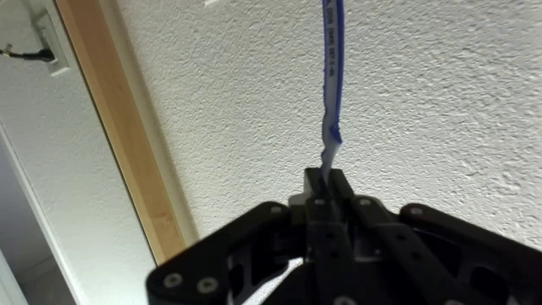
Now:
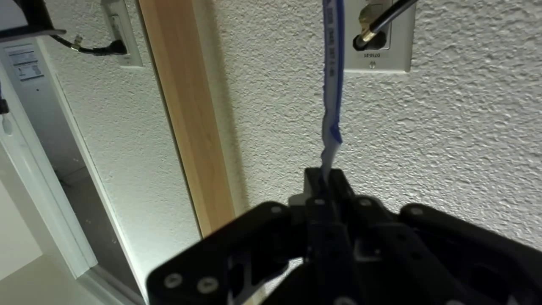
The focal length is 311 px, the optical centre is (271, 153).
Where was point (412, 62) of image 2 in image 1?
out of view
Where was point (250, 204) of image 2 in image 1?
[173, 163]
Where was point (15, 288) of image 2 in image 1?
out of view
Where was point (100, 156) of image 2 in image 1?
[40, 184]
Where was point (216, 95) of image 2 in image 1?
[128, 66]
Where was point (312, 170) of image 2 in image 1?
on the gripper
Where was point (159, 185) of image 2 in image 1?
[96, 188]
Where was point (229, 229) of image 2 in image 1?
on the gripper
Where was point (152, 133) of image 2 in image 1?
[84, 132]
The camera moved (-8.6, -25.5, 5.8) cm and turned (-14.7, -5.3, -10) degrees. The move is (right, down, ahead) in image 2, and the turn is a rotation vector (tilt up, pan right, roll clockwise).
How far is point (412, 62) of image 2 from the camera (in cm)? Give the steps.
In image 1: out of view, so can't triangulate
Estimated depth ~ 30.0 cm
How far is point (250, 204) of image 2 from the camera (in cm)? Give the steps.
In image 1: (173, 163)
Lens distortion: small
Without the rotation = (173, 163) rotated by (14.7, 5.3, 10) degrees = (208, 68)
Shift in y = 68 - 204 = -136 px
Pixels from centre = 68 - 153 = -85 px
Depth = (focal length * move down - pixels from centre * move ahead) / shift = (311 * (-25.5) - (-85) * 5.8) / (-136) = (-7930.5 - (-493)) / (-136) = -7437.5 / (-136) = 54.7 cm
